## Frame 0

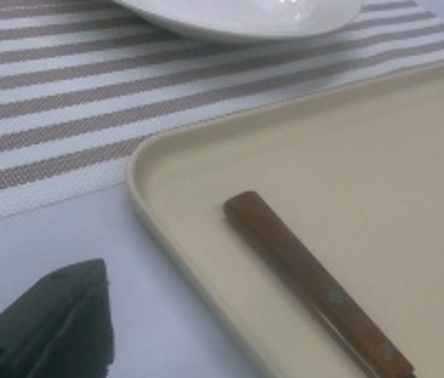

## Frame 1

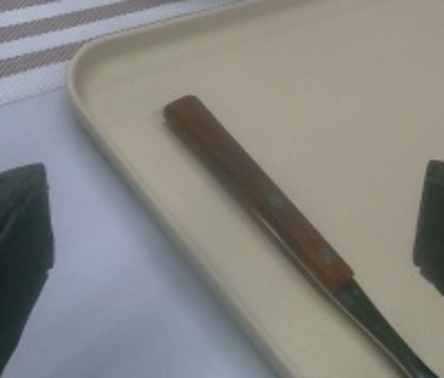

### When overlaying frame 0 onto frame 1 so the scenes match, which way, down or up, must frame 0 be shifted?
up

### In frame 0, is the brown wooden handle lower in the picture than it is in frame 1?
yes

